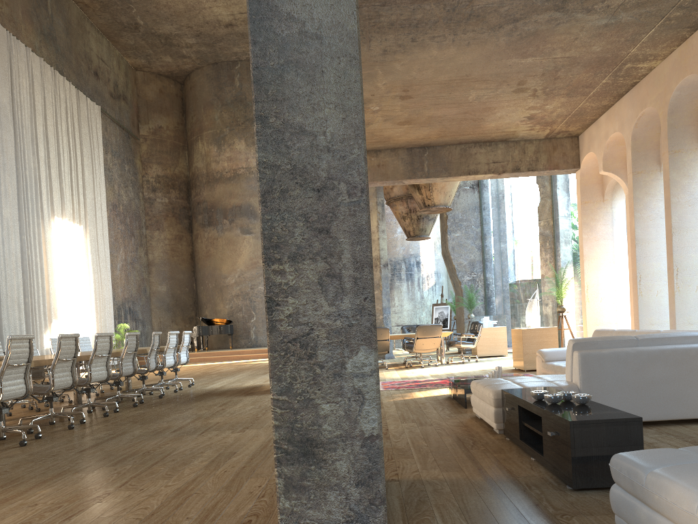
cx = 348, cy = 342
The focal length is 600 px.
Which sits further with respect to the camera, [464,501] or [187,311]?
[187,311]

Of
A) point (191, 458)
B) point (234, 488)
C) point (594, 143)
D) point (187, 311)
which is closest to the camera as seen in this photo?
point (234, 488)

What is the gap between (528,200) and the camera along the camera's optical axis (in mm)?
40098

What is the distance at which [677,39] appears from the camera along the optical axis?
21.5 ft

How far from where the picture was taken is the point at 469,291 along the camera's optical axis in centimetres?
1644

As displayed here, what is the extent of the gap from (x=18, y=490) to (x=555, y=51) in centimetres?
672

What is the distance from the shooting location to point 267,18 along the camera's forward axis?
240cm

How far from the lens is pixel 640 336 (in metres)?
4.83

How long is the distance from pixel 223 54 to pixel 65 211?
9873mm

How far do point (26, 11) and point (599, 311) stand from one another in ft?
53.6

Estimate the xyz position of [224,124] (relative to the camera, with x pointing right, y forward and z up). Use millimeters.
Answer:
(-4880, 23500, 8566)

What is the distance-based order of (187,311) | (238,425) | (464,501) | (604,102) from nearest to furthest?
(464,501)
(238,425)
(604,102)
(187,311)

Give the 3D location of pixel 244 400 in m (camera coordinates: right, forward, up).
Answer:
(-1.44, 8.25, -0.79)

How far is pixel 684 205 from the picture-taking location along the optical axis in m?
7.11

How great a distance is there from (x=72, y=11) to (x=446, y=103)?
52.8 ft

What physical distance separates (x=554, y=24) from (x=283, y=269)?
5.23 m

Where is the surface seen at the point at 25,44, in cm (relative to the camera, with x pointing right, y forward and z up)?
(-854, 1581, 789)

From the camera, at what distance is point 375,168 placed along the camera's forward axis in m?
10.0

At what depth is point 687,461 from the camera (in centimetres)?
214

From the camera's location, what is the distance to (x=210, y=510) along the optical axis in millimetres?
3144

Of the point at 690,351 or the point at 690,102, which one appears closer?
the point at 690,351

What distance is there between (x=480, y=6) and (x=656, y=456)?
4.92 metres

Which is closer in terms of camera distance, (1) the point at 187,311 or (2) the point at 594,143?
(2) the point at 594,143
